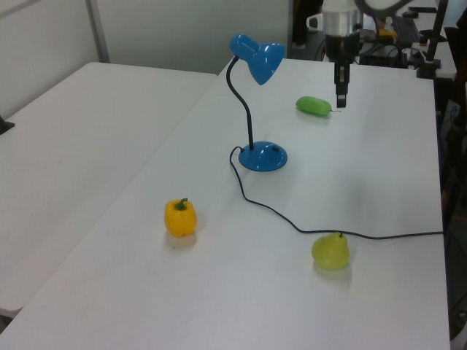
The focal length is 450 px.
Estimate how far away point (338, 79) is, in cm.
99.5
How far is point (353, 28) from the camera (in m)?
0.953
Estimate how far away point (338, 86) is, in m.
1.012
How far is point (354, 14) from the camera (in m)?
0.936
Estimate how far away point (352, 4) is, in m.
0.928
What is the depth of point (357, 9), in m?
0.943
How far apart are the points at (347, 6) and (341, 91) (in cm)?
19.2
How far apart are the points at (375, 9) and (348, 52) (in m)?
0.156
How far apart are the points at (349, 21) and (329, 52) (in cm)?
8.3
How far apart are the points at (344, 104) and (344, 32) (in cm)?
18.7
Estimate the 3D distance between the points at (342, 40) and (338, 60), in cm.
5.0
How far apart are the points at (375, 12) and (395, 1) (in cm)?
3.8
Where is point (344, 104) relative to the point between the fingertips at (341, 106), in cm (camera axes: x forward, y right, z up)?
-1.1, 0.4, 0.2
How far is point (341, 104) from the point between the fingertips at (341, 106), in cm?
1.7
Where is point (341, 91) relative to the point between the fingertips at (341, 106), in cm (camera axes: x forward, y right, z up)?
-5.2, -1.4, 2.6
